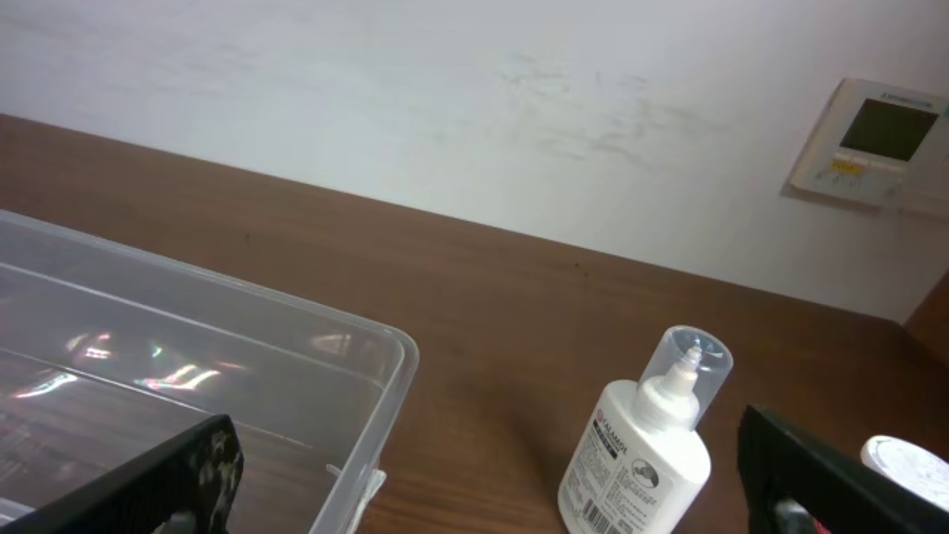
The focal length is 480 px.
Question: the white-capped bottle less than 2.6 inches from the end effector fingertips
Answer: No

